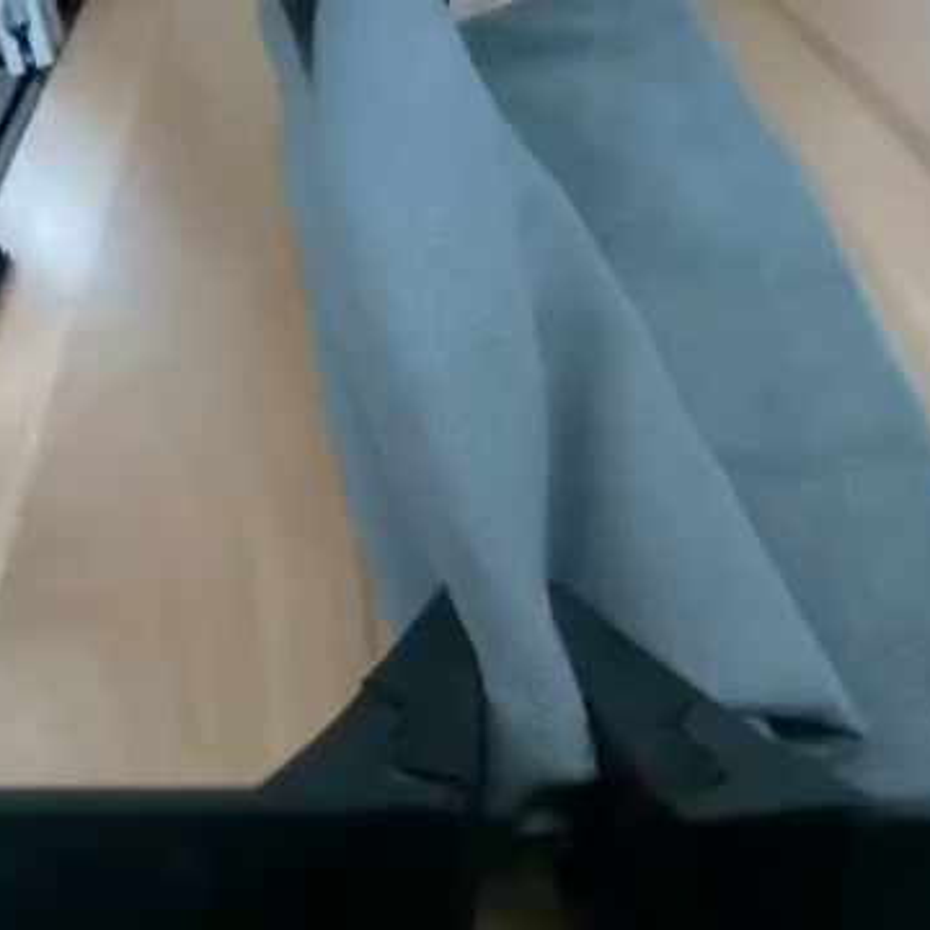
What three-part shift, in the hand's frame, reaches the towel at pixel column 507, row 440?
Getting the fingertips onto the towel at pixel column 507, row 440 requires moving 0.1 centimeters left, 2.2 centimeters up and 0.3 centimeters forward.
